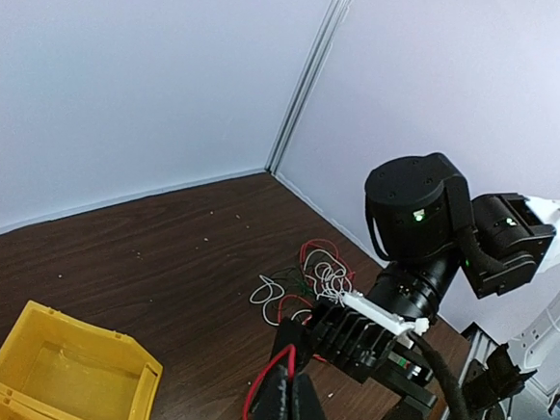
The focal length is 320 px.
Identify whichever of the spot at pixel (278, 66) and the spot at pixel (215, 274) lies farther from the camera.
the spot at pixel (278, 66)
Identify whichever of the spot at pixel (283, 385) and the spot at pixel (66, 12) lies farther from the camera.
the spot at pixel (66, 12)
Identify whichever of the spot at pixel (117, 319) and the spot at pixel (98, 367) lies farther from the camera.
the spot at pixel (117, 319)
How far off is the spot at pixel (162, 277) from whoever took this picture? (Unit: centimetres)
50.1 cm
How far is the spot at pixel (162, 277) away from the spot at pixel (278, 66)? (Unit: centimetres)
55.1 cm
